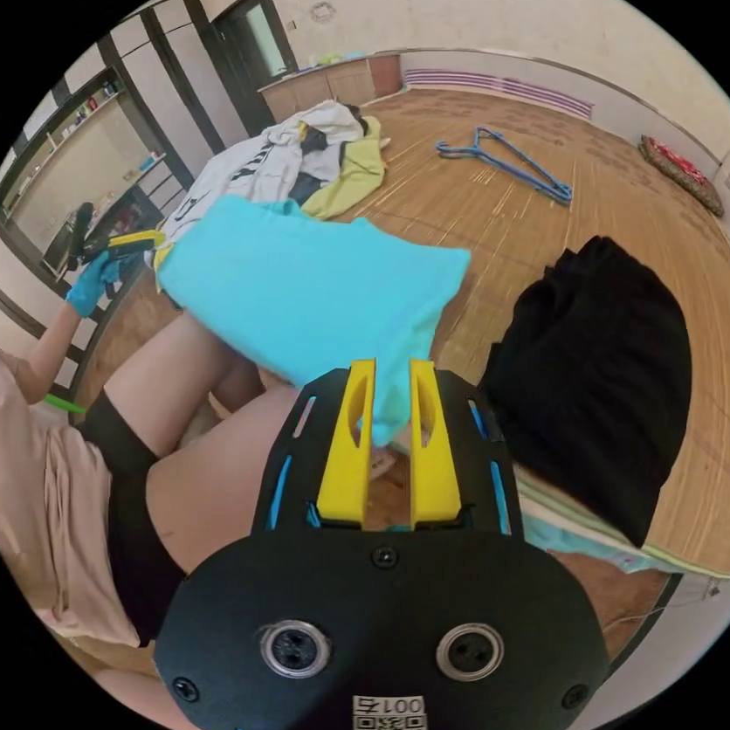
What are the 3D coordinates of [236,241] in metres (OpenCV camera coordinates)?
(-0.235, -0.220, 0.376)

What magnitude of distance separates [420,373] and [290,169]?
58.3 cm

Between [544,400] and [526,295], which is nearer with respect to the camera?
[544,400]

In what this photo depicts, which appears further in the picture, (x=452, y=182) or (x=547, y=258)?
(x=452, y=182)

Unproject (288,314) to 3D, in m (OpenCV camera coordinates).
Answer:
(-0.099, -0.064, 0.304)

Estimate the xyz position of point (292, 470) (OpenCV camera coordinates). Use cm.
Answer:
(-2.2, 3.2, 6.9)

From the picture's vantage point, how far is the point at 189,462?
0.236 metres

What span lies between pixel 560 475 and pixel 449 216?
1.308 feet

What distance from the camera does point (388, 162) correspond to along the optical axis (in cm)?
47.4

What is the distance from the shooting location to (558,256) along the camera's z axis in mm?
285

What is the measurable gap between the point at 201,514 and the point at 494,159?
0.811 m

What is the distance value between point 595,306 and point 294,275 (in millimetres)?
364

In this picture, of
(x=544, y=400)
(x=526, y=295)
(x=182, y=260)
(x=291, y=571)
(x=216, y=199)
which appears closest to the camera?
(x=291, y=571)

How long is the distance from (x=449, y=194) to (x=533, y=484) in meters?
0.483

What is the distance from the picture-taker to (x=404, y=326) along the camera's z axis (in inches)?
10.38

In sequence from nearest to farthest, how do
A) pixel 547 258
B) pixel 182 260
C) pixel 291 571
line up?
pixel 291 571 → pixel 547 258 → pixel 182 260

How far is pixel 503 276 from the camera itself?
288mm

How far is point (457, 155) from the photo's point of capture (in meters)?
0.443

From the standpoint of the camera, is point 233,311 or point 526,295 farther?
point 233,311

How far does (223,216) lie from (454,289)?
458 millimetres

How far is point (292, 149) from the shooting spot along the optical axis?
1.418ft

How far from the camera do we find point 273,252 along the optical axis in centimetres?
35.5

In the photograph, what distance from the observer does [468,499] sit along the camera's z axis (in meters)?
0.059
